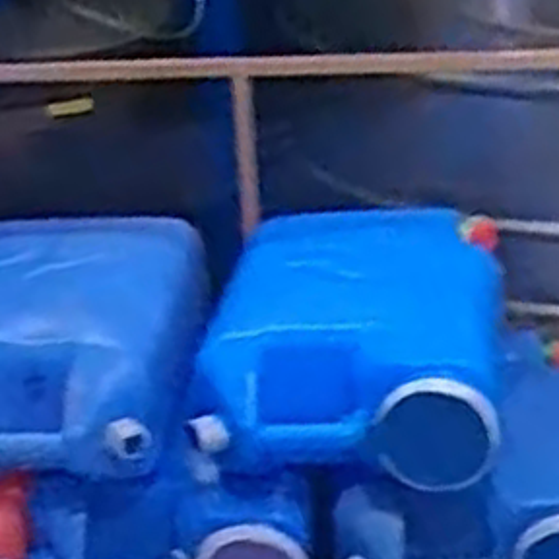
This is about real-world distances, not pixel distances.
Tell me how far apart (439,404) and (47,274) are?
1.746 ft

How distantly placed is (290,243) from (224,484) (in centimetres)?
29.7

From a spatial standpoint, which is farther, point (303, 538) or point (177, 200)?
point (177, 200)

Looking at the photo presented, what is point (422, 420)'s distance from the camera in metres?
1.29

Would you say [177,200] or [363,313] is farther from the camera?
[177,200]

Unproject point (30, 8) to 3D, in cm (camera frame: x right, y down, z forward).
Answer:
(-44.5, -48.4, 232.3)

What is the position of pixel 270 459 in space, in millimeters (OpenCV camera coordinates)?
(-9, 193, 1363)

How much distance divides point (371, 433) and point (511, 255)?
47.7 centimetres

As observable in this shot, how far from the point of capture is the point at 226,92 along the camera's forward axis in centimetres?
166.7

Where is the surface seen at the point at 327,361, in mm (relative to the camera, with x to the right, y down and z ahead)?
(51, 88, 1353)

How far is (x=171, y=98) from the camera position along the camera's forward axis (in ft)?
5.63

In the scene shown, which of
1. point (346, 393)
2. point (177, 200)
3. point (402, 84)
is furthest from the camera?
point (177, 200)

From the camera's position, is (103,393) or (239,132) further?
(239,132)

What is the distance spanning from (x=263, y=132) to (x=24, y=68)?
31.5cm

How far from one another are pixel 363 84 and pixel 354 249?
281mm

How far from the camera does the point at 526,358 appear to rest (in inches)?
61.29

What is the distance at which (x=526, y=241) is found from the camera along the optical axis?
169.5 centimetres

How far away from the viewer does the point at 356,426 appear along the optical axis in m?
1.33

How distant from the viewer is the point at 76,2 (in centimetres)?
216.1

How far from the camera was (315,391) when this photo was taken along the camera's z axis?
4.417 ft

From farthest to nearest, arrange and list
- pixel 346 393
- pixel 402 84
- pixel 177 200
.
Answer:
pixel 177 200
pixel 402 84
pixel 346 393

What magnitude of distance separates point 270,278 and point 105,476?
280mm

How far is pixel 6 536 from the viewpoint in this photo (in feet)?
4.69
